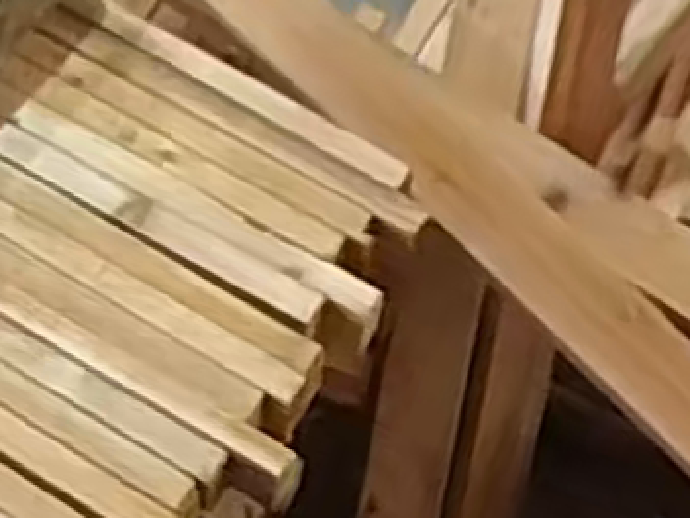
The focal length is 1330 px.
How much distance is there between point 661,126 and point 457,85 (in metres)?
0.147

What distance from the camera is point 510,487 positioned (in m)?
0.905

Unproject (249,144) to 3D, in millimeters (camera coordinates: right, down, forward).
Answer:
(-52, -62, 713)

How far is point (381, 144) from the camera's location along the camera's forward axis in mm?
741

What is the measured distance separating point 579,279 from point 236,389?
209 mm

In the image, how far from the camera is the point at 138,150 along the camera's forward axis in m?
0.709

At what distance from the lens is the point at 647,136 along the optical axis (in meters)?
0.845

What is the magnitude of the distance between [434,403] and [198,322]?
0.738ft

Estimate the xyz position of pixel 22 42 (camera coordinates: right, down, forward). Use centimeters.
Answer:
(-18.3, -12.3, 73.5)

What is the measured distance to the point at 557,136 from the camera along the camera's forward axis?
0.790 meters

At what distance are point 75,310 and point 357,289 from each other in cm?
14.3

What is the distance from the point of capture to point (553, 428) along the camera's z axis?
141.0 cm

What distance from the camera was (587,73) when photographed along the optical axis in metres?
0.786

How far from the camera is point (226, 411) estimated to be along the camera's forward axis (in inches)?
25.35

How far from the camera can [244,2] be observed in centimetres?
75.5

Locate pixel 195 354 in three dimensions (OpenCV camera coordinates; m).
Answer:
(-0.074, 0.047, 0.655)

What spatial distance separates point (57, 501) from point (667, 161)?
431mm
